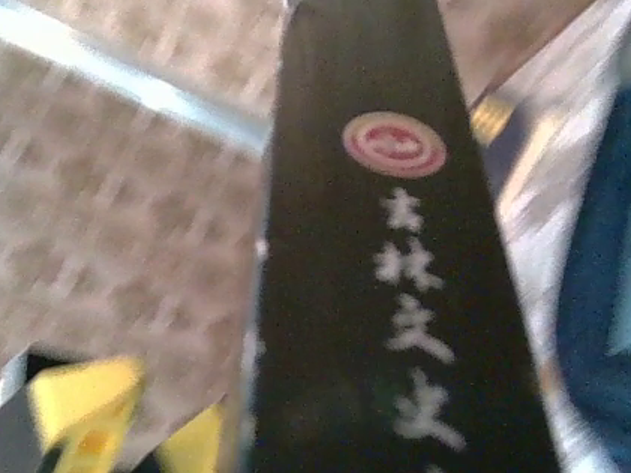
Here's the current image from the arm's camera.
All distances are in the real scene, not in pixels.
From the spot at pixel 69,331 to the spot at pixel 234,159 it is 0.360 m.
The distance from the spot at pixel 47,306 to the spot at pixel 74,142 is 0.241 m.
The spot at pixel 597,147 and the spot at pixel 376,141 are 0.266 m apart.
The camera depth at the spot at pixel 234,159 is 0.927 m.
